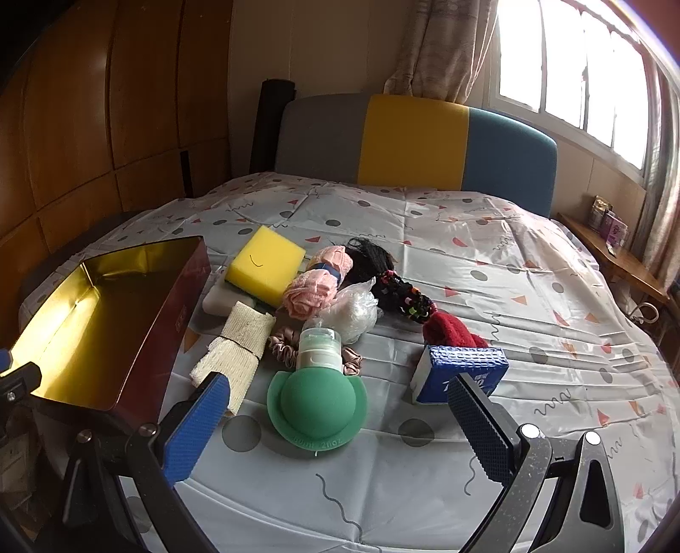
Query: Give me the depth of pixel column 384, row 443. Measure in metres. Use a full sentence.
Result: The z-distance from the camera to pixel column 384, row 443 is 0.175 m.
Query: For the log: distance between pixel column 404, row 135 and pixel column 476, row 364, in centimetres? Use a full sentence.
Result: The estimated distance from pixel column 476, row 364 to pixel column 404, row 135 is 87.8 cm.
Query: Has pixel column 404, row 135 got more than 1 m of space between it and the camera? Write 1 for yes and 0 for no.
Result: 0
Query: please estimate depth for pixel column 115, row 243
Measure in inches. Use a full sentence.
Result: In camera coordinates, pixel column 115, row 243 has a depth of 18.1 in.
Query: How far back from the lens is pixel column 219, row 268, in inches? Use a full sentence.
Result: Along the camera's viewing axis, pixel column 219, row 268 is 13.8 in out.
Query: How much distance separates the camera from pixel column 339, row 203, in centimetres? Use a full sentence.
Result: From the lens, pixel column 339, row 203 is about 57.4 cm away.
